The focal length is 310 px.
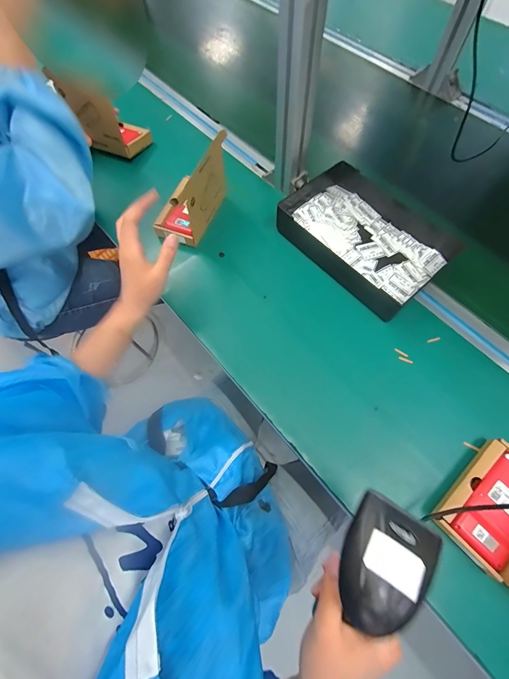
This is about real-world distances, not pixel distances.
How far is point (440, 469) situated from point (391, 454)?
0.061 m

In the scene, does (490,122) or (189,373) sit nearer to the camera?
(490,122)

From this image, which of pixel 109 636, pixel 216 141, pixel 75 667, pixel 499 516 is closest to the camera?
pixel 75 667

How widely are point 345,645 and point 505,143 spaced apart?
84.7cm

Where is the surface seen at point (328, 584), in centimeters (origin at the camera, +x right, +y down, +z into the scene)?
(6.0, 19.8, 24.8)

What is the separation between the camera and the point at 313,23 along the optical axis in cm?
35.1

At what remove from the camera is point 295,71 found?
0.394 m

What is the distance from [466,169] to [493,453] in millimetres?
623

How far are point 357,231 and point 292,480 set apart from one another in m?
0.481

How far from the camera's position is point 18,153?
42.9 cm

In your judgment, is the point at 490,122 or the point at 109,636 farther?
the point at 490,122

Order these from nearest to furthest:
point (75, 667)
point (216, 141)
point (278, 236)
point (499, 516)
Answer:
point (75, 667) → point (499, 516) → point (216, 141) → point (278, 236)

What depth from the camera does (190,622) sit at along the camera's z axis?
223 mm

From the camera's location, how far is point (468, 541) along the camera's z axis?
1.124 ft

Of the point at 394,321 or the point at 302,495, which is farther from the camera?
the point at 302,495

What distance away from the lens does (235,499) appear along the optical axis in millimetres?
420

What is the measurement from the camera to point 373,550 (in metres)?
0.231

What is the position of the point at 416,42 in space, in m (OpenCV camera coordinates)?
(0.622, -1.135, 1.171)

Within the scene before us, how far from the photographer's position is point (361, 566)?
0.745ft

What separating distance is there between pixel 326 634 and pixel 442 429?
11.16 inches

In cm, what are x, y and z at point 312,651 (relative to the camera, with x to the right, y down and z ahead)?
(4.6, 24.4, 23.9)

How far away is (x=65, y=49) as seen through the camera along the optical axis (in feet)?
2.695

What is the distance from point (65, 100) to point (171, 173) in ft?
0.702
